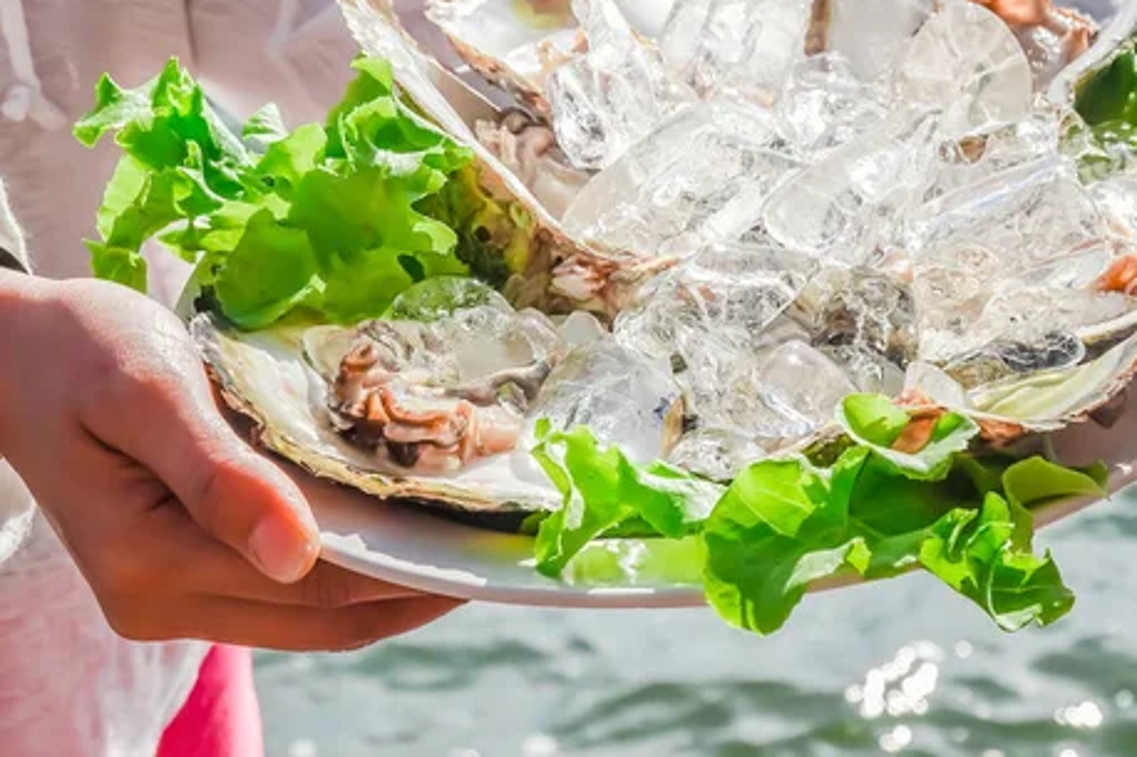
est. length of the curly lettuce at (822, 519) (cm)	12.7
